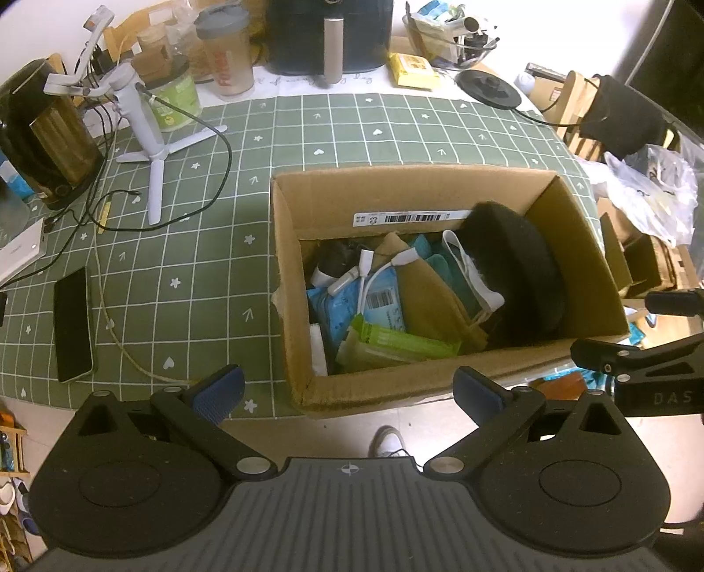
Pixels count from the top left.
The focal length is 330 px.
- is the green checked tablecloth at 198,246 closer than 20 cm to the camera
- No.
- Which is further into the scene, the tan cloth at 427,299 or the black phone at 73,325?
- The black phone.
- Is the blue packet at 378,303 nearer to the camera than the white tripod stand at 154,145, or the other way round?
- The blue packet.
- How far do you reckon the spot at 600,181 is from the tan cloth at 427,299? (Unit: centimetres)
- 61.9 cm.
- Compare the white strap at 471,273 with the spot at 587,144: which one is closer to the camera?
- The white strap at 471,273.
